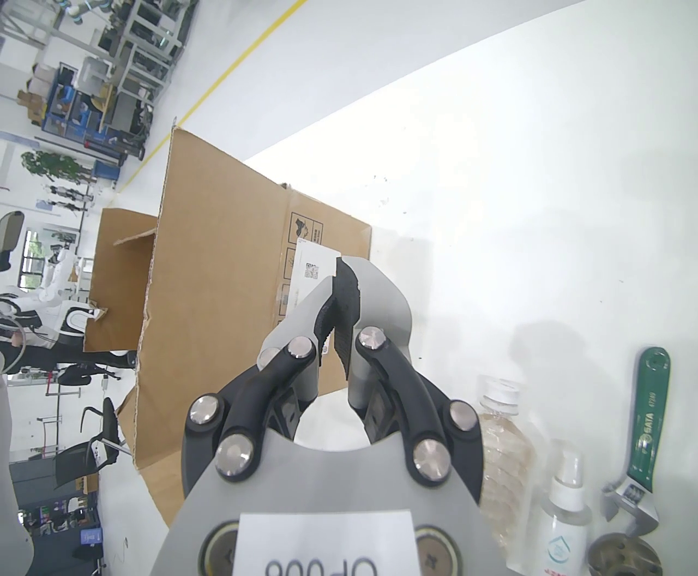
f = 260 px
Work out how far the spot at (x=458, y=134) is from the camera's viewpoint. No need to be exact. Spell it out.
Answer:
thirty-two centimetres
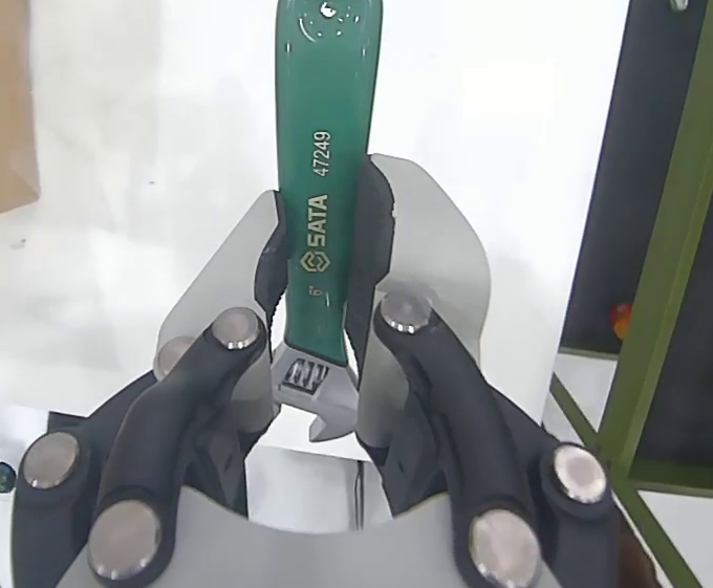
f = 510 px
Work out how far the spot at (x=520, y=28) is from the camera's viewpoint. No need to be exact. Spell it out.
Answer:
twenty-eight centimetres
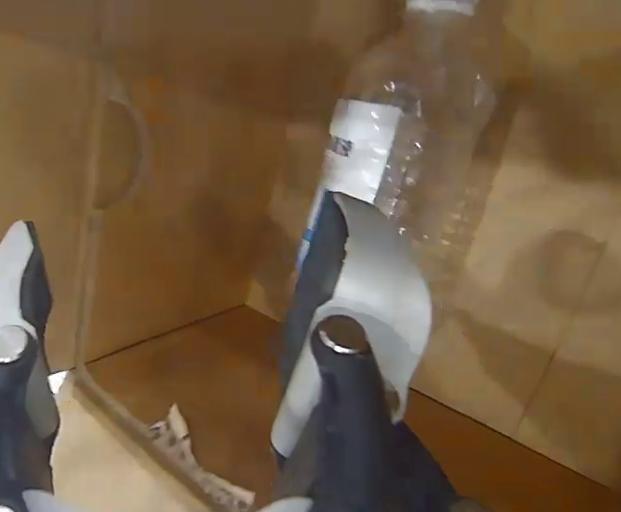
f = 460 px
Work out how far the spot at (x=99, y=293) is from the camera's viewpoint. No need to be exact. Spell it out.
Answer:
twenty-two centimetres
